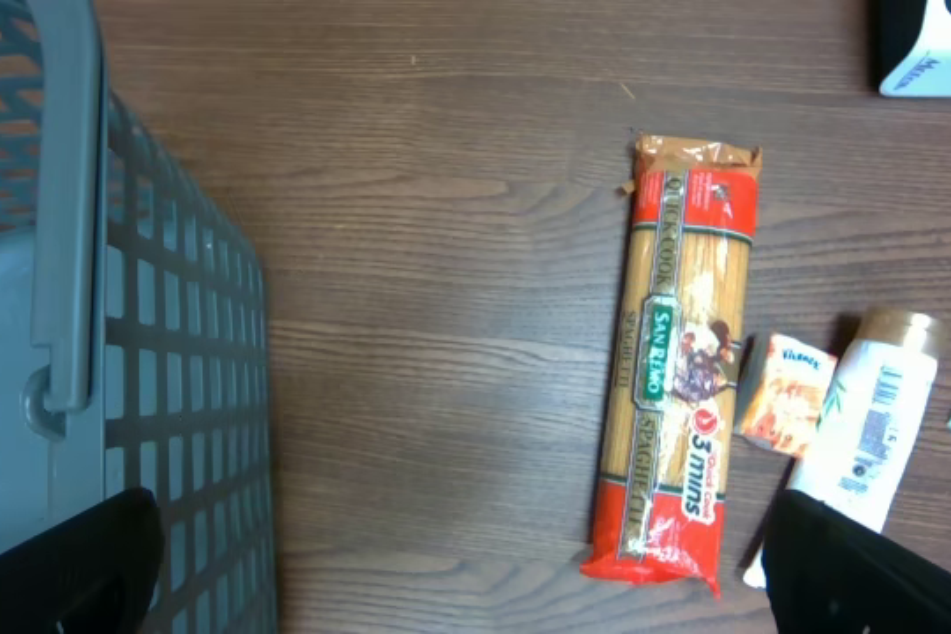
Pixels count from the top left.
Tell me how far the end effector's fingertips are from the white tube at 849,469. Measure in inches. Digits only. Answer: 15.4
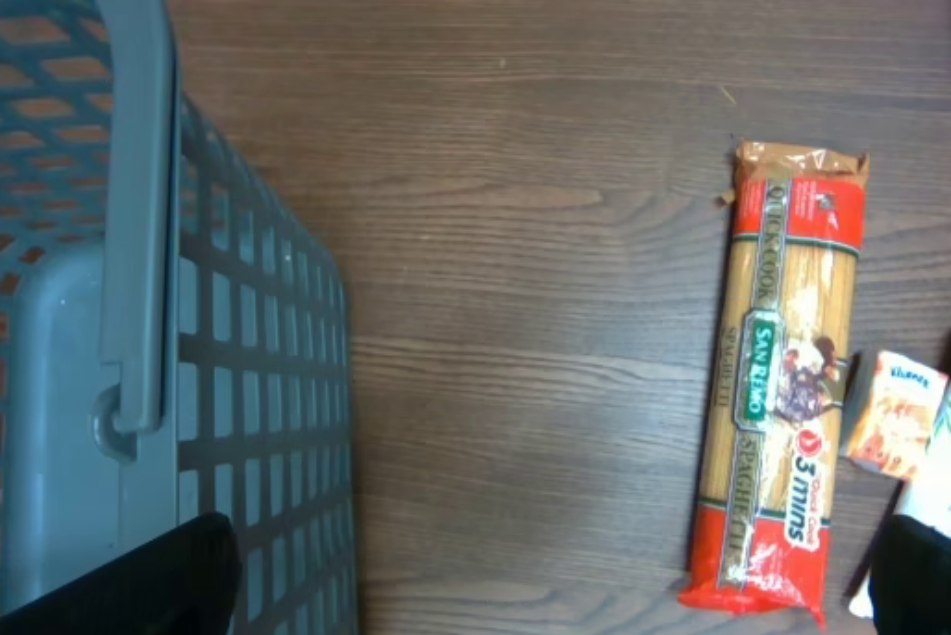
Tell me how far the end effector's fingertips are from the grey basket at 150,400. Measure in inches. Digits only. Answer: 5.1
